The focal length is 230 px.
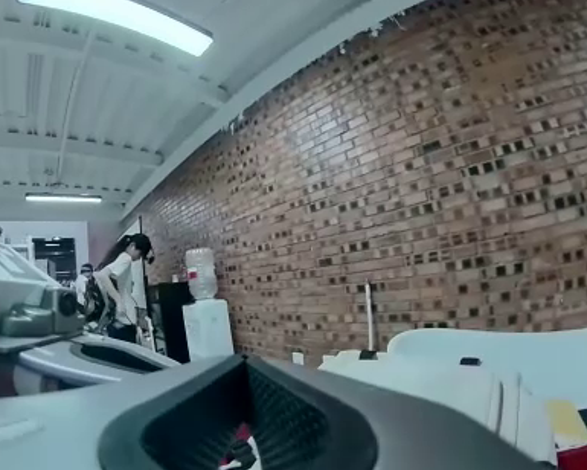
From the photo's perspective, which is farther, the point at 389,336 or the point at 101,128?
the point at 101,128

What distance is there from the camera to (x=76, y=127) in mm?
1766

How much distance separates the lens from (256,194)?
177.9 centimetres

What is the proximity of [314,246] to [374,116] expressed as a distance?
0.858m

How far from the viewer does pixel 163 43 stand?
4.430 feet

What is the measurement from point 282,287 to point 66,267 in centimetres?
454.0

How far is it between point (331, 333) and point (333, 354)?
14.4 cm

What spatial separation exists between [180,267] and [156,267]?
0.794 metres

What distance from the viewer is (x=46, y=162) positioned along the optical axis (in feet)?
6.599

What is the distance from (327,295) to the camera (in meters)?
1.435

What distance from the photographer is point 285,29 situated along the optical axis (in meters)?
1.562

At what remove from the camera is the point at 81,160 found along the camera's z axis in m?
2.341

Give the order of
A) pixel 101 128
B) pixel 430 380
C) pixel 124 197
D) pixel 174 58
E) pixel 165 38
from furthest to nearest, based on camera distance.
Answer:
pixel 124 197 → pixel 101 128 → pixel 174 58 → pixel 165 38 → pixel 430 380

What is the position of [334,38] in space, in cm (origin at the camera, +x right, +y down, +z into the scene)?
(34.3, -136.6, 137.0)

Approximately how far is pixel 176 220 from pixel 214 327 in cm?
148.1

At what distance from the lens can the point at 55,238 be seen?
9.811ft

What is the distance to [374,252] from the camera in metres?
1.282

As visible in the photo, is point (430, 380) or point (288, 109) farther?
point (288, 109)

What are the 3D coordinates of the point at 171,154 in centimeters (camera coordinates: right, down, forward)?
(-155.1, -107.1, 264.0)

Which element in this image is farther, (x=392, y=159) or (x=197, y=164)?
(x=197, y=164)

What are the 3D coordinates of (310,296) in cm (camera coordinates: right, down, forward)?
(11.7, 40.4, 149.9)

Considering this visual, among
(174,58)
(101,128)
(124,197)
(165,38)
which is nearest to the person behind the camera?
(165,38)

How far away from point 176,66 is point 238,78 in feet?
2.020
